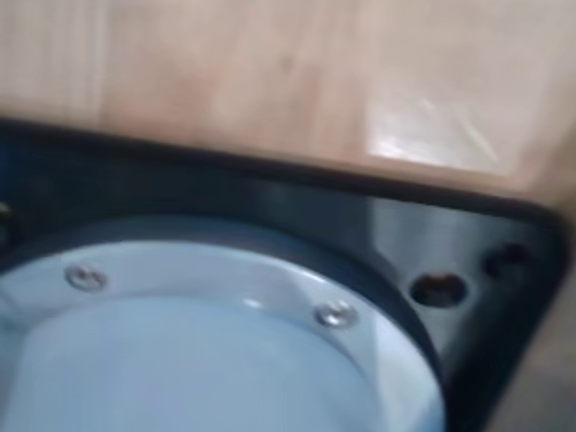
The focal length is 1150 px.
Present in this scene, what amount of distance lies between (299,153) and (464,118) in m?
0.035

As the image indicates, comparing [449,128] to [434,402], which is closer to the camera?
[449,128]

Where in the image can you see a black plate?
(472, 278)

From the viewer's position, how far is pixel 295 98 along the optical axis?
231 mm

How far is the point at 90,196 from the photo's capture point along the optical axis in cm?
24.4

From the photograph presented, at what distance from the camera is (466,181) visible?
9.63 inches

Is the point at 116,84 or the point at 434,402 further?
the point at 434,402

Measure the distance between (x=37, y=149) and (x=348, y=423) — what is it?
0.087 metres

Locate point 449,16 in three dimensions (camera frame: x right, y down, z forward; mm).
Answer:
(30, -37, 216)

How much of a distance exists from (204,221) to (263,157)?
0.019m

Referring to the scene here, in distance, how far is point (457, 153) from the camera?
23.9cm

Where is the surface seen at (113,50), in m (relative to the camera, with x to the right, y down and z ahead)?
(-0.034, -0.032, 0.224)

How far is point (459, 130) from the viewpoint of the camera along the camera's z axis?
23.5 cm

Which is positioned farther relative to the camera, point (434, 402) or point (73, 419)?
point (434, 402)

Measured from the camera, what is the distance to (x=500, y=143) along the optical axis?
0.237 m

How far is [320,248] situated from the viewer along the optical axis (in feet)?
0.802

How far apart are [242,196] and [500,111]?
2.19 inches

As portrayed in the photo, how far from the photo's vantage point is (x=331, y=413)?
0.242 meters
